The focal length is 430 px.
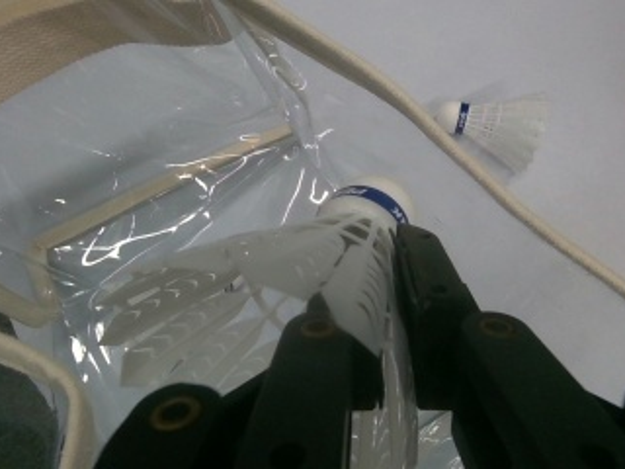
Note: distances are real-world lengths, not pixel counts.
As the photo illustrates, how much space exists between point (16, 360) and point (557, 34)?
0.483 m

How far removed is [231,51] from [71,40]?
15.5 centimetres

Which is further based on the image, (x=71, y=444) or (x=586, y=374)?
(x=586, y=374)

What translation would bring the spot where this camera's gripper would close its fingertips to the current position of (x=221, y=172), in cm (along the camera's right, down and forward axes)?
(-8.2, -5.1, 19.5)

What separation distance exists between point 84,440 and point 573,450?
103mm

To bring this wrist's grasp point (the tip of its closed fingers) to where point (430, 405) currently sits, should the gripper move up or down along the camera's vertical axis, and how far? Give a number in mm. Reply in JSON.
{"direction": "down", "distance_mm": 24}

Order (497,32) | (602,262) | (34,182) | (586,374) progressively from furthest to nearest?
(497,32), (602,262), (586,374), (34,182)

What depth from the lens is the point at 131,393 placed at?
26.9 centimetres

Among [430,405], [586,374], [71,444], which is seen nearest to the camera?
[430,405]

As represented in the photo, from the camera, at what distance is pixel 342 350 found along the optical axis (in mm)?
67

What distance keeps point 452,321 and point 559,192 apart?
1.126 feet

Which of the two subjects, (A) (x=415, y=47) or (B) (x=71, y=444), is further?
(A) (x=415, y=47)

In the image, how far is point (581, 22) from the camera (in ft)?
1.334

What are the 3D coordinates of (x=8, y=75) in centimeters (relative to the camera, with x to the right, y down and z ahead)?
(-13.5, -7.1, 19.8)

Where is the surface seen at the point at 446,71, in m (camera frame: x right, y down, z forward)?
(0.118, -0.144, 0.365)

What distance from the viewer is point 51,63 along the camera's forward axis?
20.2 centimetres

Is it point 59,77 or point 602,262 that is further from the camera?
point 602,262

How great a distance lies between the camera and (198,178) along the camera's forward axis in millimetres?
304

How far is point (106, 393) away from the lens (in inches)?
10.52

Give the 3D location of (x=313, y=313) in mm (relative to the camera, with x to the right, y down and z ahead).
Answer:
(0, 15, 80)

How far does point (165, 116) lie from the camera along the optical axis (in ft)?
1.030

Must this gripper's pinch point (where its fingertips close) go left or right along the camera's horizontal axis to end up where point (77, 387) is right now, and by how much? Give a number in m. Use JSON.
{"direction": "left", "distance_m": 0.076}

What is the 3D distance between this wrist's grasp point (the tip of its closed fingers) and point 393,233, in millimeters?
12

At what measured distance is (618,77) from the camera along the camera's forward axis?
39.8 centimetres

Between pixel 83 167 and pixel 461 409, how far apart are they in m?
0.298

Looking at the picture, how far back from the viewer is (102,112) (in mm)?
307

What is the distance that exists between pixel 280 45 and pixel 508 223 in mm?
236
